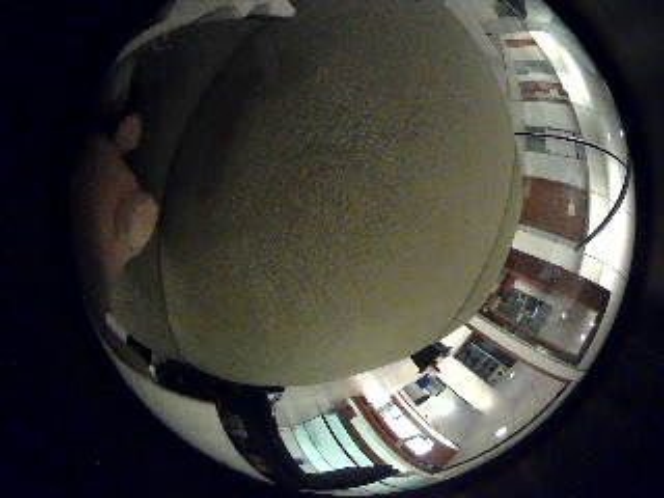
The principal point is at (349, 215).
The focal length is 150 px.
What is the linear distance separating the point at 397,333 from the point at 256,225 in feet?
0.781

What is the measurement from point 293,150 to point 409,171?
91 millimetres

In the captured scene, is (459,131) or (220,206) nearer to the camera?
(220,206)

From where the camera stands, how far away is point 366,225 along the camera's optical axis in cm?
11.5

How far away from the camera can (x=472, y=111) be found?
15.2 cm

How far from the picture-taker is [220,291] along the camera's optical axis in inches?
3.09

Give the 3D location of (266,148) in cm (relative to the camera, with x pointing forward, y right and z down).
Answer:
(7.5, -4.6, -3.5)

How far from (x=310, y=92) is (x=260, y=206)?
0.243 feet

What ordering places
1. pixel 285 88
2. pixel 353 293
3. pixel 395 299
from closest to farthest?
pixel 285 88 < pixel 353 293 < pixel 395 299

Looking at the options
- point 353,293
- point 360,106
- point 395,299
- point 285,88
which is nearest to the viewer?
point 285,88

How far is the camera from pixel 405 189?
0.124m

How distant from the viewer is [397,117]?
0.345 ft

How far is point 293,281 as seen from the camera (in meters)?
0.100

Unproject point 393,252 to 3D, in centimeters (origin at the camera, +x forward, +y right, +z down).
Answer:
(13.5, 4.0, 3.6)

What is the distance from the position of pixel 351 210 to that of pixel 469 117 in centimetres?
21.0

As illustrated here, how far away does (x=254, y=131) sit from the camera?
7.0 cm

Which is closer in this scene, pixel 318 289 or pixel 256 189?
pixel 256 189

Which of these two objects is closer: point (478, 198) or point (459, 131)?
point (459, 131)

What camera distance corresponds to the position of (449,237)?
0.177 metres

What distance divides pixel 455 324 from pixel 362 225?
57.1 cm

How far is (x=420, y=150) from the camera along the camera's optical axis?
0.122 meters

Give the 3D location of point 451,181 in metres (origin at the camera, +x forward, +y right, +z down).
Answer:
(0.152, 0.115, -0.035)

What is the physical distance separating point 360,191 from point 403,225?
0.055m
